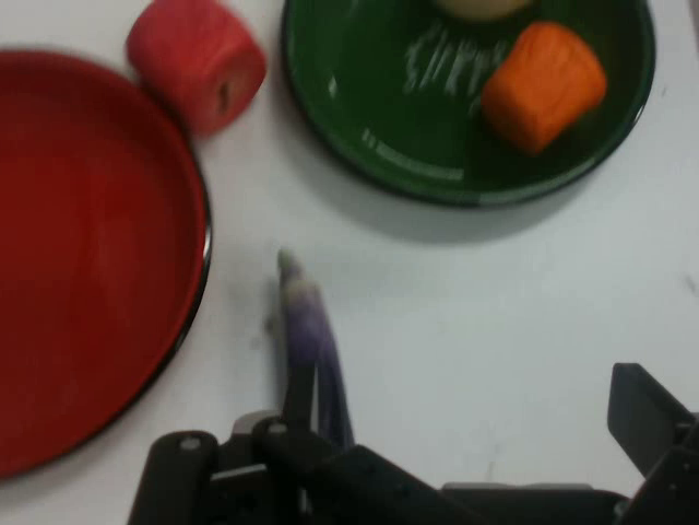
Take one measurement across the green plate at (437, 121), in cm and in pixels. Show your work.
Real size: about 20.2 cm
Opposite edges: (297, 103), (644, 103)
Size in pixels = 644 - 297 = 347 px
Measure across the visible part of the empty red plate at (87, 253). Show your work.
Real size: about 20.7 cm
Opposite edges: (104, 68), (104, 427)
Size in pixels = 427 - 68 = 359 px
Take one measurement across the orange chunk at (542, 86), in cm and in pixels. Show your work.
Real size: about 5.3 cm
Opposite edges: (504, 60), (582, 115)
Size in pixels = sqrt((582 - 504)^2 + (115 - 60)^2) = 95 px
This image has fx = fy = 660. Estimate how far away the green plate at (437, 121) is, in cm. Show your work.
Depth = focal length * real size / size in pixels = 660 * 20.2 / 347 = 38.4 cm
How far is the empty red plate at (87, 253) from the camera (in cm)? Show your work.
Depth = focal length * real size / size in pixels = 660 * 20.7 / 359 = 38.1 cm
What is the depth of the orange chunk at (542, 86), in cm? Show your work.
Depth = focal length * real size / size in pixels = 660 * 5.3 / 95 = 36.8 cm
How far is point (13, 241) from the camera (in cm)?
39.8
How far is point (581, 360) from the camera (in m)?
0.376
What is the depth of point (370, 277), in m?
0.392
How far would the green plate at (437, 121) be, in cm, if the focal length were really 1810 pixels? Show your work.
Depth = focal length * real size / size in pixels = 1810 * 20.2 / 347 = 105.4 cm
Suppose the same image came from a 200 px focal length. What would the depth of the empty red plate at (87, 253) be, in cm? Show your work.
Depth = focal length * real size / size in pixels = 200 * 20.7 / 359 = 11.5 cm
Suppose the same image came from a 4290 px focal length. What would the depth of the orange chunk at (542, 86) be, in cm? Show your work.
Depth = focal length * real size / size in pixels = 4290 * 5.3 / 95 = 239.3 cm
